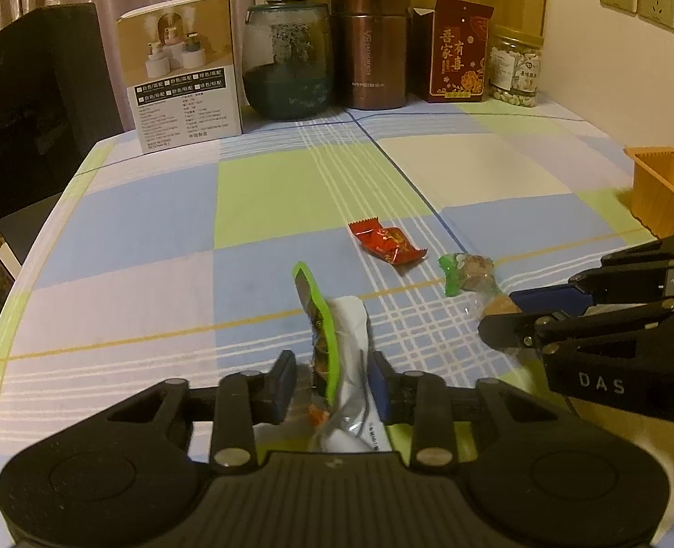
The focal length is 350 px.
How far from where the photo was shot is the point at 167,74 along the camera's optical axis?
31.3 cm

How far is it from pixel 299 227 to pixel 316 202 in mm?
37

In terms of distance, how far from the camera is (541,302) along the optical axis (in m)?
0.168

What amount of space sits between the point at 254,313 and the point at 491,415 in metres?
0.156

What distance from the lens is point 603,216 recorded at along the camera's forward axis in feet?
0.889

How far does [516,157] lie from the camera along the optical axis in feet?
1.149

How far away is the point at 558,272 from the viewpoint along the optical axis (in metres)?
0.222

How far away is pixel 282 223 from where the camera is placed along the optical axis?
0.265 m

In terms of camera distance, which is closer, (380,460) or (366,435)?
(380,460)

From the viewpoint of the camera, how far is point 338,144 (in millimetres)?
369

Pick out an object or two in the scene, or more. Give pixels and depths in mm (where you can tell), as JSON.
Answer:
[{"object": "nut jar", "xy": [514, 70], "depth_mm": 455}, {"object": "orange tray", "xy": [667, 190]}, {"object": "red candy", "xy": [387, 243], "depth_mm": 226}, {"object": "green-wrapped candy", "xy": [466, 271], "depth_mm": 211}, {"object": "glass jar", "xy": [287, 60]}, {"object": "white box", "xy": [181, 74], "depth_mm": 318}]

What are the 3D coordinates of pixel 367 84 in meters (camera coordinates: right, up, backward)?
(0.042, 0.257, -0.421)

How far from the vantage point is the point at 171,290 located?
0.216 m

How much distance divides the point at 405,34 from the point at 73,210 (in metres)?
0.471

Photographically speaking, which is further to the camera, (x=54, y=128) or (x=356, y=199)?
(x=54, y=128)

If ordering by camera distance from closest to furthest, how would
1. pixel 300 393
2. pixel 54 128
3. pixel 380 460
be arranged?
pixel 380 460
pixel 300 393
pixel 54 128

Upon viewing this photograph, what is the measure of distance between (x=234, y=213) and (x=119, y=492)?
0.253 m

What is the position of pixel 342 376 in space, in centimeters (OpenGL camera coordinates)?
(0.2, -4.5, -14.7)
